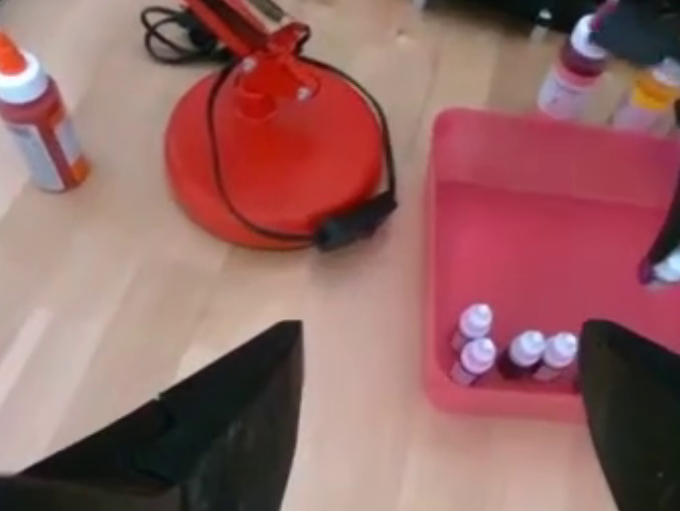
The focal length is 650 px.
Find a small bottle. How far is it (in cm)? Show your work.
Pixel: (27, 101)
Edge pixels: (4, 122), (58, 95)
Size in the image = √((58 − 4)² + (122 − 95)²) = 60 px
Real size ≈ 3.2 cm
Distance from the camera = focal length × real size ÷ size in the image = 650 × 3.2 ÷ 60 = 34.7 cm
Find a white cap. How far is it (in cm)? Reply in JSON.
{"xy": [479, 355], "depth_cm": 36.8}
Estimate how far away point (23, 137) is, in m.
0.37
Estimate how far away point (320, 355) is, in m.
0.39
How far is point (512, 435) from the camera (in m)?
0.39
